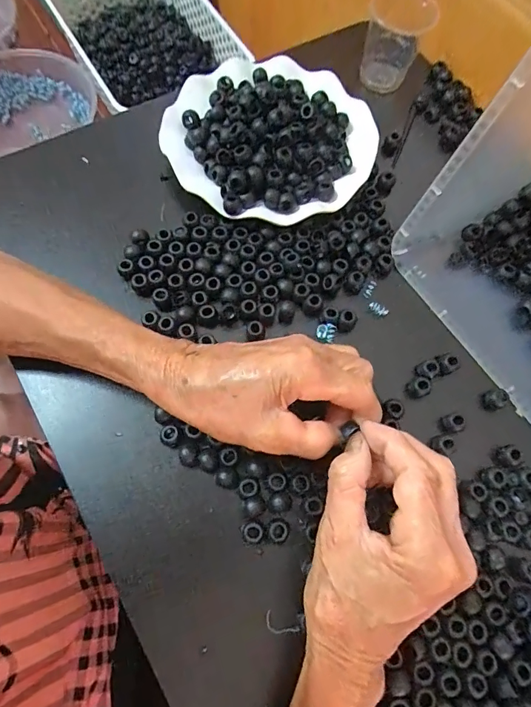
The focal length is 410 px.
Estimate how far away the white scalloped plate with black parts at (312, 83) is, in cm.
35.6
